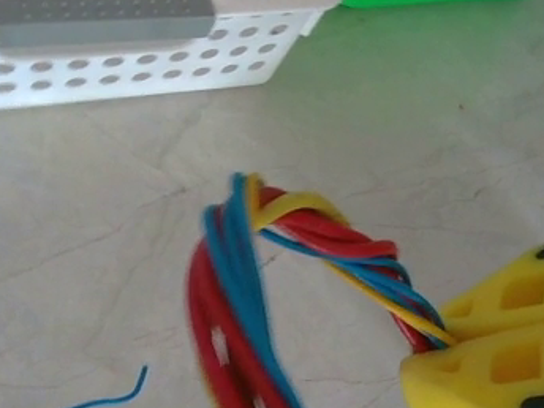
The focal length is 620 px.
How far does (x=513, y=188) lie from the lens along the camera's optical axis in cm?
37.3

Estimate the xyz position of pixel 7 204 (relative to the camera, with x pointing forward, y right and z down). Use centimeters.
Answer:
(27.2, -11.5, 0.1)

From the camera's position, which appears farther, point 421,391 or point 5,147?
point 5,147

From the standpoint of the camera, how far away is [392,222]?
1.097ft

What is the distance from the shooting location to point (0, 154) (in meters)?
0.280

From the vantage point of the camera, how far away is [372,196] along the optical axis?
0.336 m

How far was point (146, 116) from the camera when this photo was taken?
311 mm

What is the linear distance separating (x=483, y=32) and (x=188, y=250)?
26.0 centimetres

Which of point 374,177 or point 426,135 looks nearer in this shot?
point 374,177

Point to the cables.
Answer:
(269,348)

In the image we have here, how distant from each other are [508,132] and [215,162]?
195mm

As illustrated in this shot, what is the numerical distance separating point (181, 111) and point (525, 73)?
24.2 cm

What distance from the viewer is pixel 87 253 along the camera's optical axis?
0.275 metres

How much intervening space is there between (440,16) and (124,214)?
251mm

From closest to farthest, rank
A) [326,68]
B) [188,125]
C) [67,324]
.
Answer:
[67,324] < [188,125] < [326,68]

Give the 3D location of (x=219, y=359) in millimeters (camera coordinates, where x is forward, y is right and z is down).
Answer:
(82, -7, 21)

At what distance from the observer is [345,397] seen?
0.286 meters

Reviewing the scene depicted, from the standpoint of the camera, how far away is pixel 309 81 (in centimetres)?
35.3
